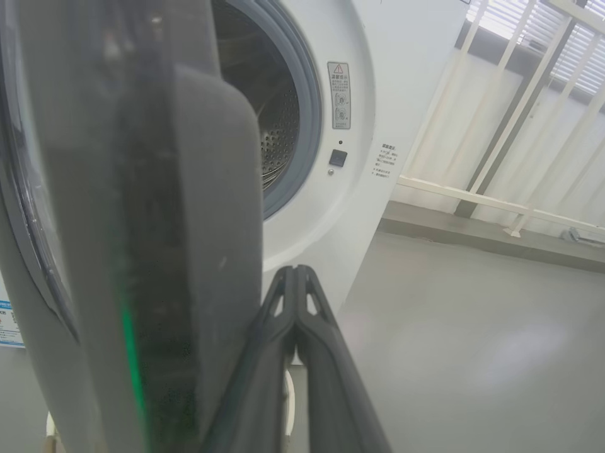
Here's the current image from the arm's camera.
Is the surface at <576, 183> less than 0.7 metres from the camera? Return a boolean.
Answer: False
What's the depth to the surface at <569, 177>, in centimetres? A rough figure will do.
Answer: Close to 137 centimetres.
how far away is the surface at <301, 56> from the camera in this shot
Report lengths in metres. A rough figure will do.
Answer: Somewhere near 0.36 metres.
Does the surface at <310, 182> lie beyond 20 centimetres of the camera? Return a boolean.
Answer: True
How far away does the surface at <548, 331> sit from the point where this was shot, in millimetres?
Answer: Roughly 997 millimetres from the viewpoint.
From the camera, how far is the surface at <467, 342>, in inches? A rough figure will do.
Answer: About 34 inches.
